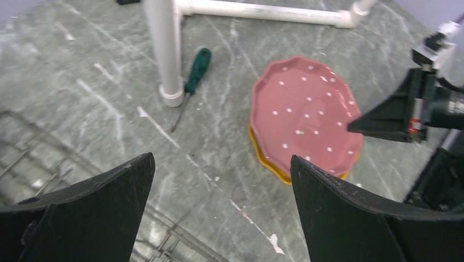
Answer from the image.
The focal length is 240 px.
In the image, to move the yellow plate at [284, 177] to the pink plate at [305, 107], is the direction down or up? -> up
Would a rightward motion of the gripper carry it toward the pink plate at [305, 107]? (Y/N) -> Y
Do your fingertips sit right of the yellow plate at [284, 177]? (Y/N) -> N
